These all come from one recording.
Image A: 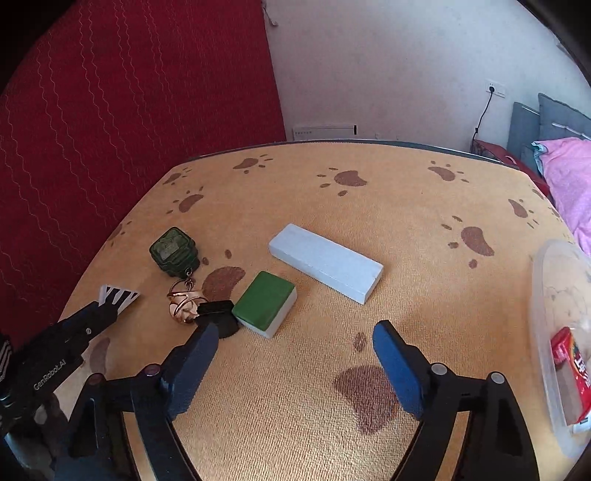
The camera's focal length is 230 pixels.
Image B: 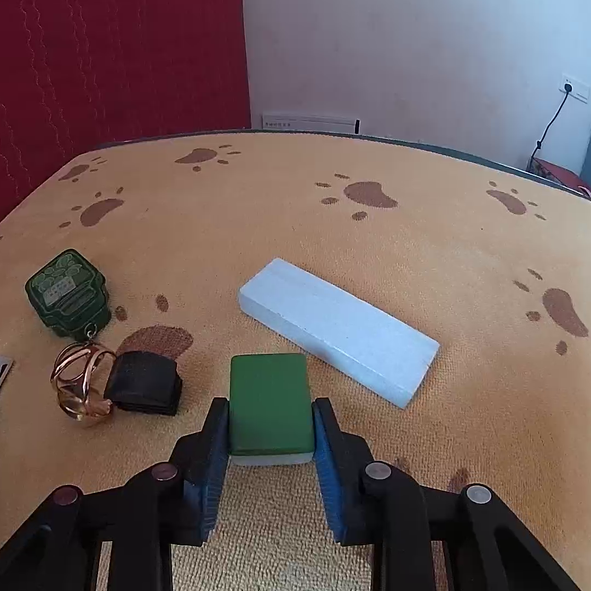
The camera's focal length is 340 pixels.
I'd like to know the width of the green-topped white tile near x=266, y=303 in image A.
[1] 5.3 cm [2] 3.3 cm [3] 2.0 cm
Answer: 2
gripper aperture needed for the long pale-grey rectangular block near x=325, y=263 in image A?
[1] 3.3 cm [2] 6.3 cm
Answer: 1
